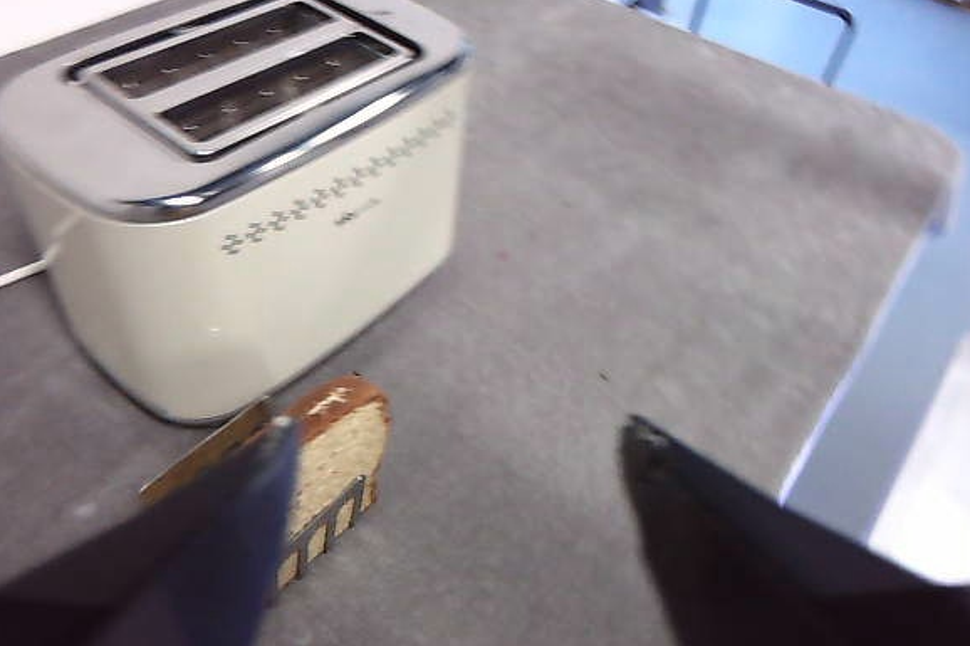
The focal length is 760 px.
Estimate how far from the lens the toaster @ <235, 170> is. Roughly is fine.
about 35 centimetres
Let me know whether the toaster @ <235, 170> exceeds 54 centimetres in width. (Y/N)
N
